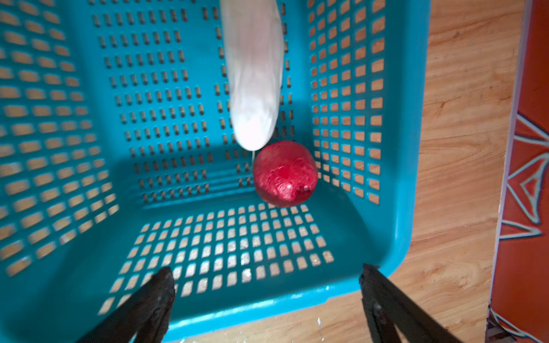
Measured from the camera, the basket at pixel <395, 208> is 12.6 centimetres away.
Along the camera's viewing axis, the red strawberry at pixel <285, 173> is 16.1 centimetres out.
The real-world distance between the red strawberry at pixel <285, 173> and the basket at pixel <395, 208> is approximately 8.0 centimetres.
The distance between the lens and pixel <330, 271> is 13.8 centimetres.
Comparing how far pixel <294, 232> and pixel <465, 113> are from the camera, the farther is pixel <465, 113>.
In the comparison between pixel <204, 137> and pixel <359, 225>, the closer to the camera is pixel <359, 225>.
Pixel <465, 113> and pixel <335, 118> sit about 20.2 centimetres from each other.
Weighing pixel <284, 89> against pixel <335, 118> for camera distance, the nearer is pixel <335, 118>.
